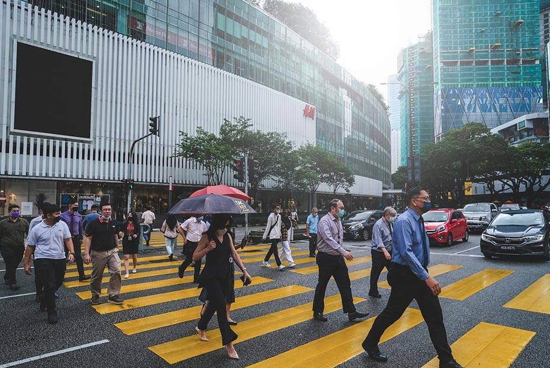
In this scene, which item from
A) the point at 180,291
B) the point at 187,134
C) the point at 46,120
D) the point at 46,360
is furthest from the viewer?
the point at 187,134

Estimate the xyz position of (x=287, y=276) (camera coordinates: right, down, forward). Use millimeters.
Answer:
(324, 2386, 9199)

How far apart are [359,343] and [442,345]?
1.18 m

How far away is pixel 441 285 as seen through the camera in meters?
7.82

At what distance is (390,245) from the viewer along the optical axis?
286 inches

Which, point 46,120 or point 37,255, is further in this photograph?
point 46,120

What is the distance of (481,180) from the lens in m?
48.8

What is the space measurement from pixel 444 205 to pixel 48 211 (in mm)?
54659

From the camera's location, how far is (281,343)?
4598 millimetres

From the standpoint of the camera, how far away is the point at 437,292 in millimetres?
3560

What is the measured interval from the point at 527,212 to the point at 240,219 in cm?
2214

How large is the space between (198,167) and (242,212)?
31189 millimetres

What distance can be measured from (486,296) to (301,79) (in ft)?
157

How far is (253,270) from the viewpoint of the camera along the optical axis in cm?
1009

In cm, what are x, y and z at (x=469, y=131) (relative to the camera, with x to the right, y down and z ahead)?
(2452, -660, 4468)

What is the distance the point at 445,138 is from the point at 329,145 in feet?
54.1

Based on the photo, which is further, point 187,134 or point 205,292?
point 187,134

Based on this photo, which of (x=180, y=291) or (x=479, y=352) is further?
(x=180, y=291)

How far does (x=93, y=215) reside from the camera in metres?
9.42

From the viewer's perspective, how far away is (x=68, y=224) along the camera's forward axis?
9.09 metres

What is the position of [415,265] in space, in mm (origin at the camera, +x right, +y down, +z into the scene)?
(1461, 848, 3673)

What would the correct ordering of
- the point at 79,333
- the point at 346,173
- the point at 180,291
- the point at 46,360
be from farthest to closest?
the point at 346,173 → the point at 180,291 → the point at 79,333 → the point at 46,360

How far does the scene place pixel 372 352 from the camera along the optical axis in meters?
4.01
